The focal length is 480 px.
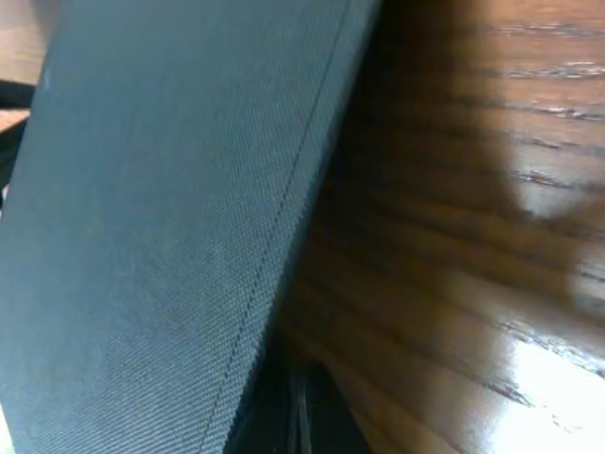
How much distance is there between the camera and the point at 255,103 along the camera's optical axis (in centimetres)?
9.1

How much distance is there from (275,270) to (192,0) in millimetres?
78

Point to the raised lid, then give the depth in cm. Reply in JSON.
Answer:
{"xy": [163, 206], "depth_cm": 11.0}

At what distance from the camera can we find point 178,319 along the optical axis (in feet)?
0.318

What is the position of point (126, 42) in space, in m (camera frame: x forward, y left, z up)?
(0.146, 0.054, 0.057)

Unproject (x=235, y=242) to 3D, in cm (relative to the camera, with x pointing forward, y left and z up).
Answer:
(8.9, 1.2, -0.3)

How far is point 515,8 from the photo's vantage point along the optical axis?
0.076 meters

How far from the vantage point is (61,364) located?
5.32 inches

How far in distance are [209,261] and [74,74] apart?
0.420 ft

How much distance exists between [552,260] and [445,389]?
4.3cm

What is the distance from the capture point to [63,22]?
21.1 centimetres

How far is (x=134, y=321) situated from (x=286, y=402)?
0.049 m

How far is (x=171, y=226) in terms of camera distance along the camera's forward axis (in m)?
0.106

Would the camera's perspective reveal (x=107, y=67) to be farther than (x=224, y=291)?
Yes

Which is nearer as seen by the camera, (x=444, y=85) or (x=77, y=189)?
(x=444, y=85)

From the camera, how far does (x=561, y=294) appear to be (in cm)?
8.3

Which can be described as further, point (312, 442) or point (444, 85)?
point (444, 85)

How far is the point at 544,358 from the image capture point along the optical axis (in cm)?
8.9
